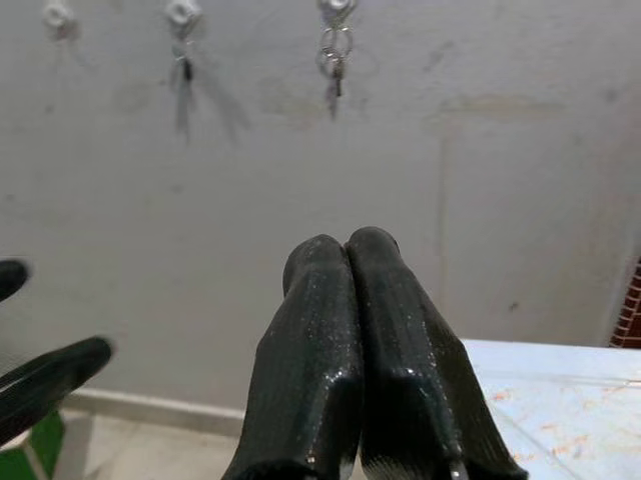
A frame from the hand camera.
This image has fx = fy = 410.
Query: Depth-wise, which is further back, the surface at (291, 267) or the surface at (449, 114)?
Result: The surface at (449, 114)
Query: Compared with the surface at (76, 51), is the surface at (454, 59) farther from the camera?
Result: No
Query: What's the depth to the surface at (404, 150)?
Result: About 618 mm
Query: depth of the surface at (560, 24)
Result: About 500 mm
